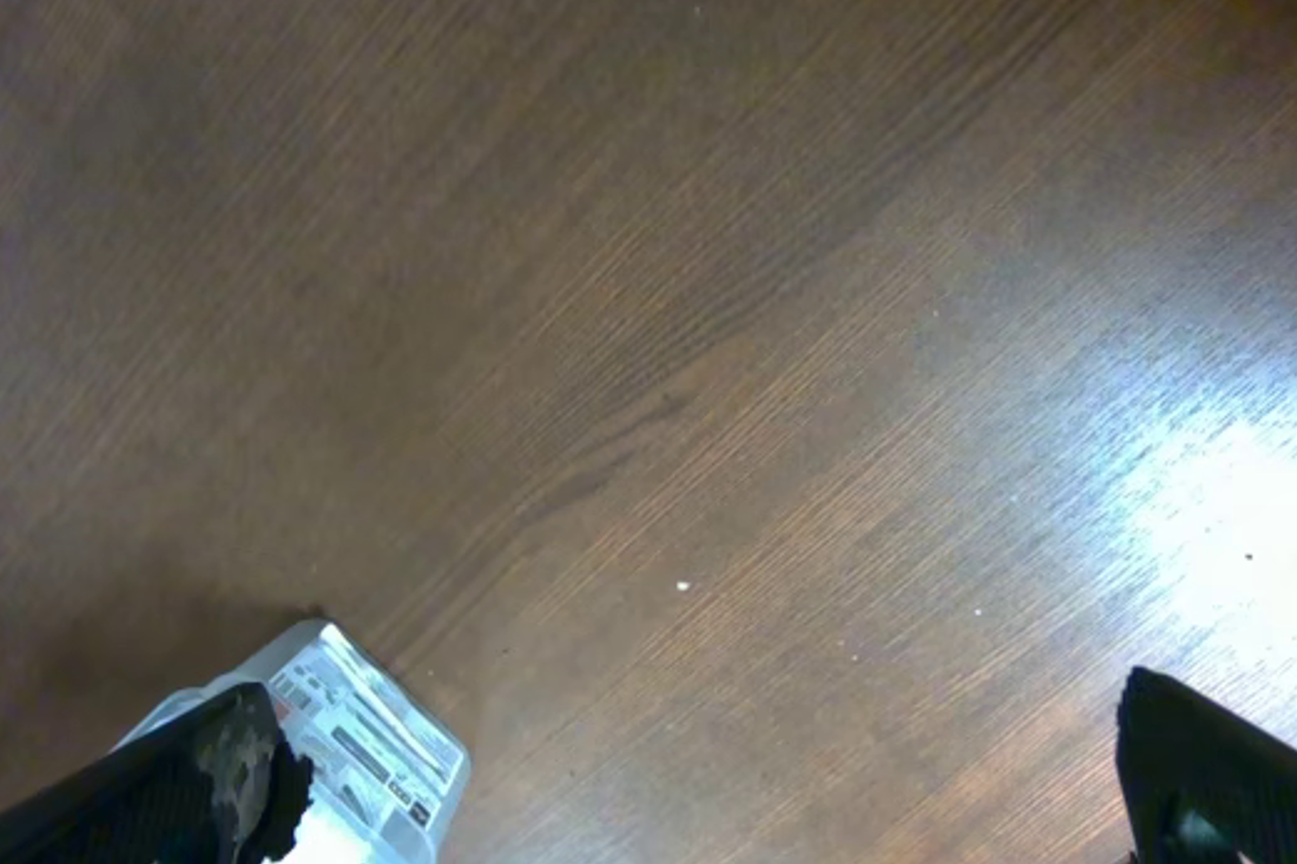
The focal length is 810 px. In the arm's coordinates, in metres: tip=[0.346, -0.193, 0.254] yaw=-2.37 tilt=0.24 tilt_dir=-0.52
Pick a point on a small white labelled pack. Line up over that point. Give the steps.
Small white labelled pack: at (364, 750)
Spot straight below the gripper: (711, 396)
Offset right in the image ≈ -0.147 m
Offset up in the image ≈ -0.151 m
Image right, in the arm's axes = (cos(yaw), sin(yaw)) = (cos(-2.37), sin(-2.37)) = (-0.717, -0.697)
Image up, in the arm's axes = (-sin(yaw), cos(yaw)) = (0.697, -0.717)
Move = offset right * image right + offset up * image up = -0.147 * (-0.717, -0.697) + (-0.151) * (0.697, -0.717) = (0.000, 0.211) m
New position = tip + move = (0.346, -0.193) + (0.000, 0.211) = (0.346, 0.018) m
Distance to move = sqrt(0.000^2 + 0.211^2) = 0.211 m
Lined up before the move (within 0.02 m)? 0.211 >= 0.02, so no
